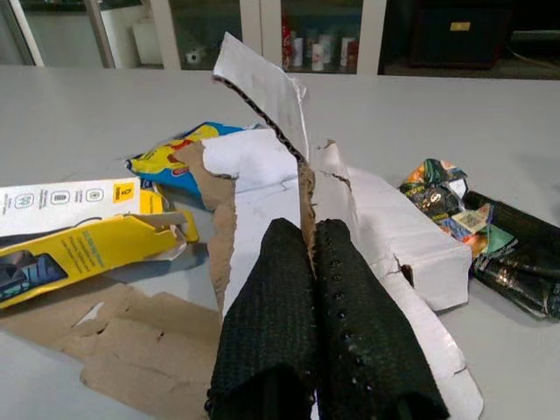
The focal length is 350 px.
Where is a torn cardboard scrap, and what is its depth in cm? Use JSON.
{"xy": [146, 350], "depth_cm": 18.4}
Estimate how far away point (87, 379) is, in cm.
17.3
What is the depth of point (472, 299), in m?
0.210
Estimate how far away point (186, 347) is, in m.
0.184
